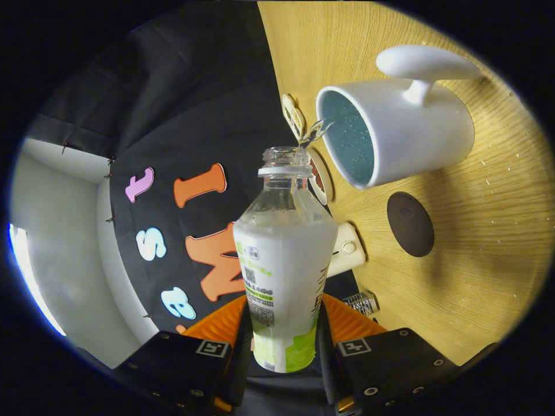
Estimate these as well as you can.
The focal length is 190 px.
- How far is the bottle at pixel x=284, y=271 from where the picture was taken? (Unit: cm) Roughly is fine.
= 8
- Estimate the distance between the camera and the cup at pixel x=401, y=138. (Unit: cm) Roughly is fine.
= 7
- Is it the coaster at pixel x=410, y=224 or the point at x=188, y=212 that's closer to the camera?
= coaster at pixel x=410, y=224
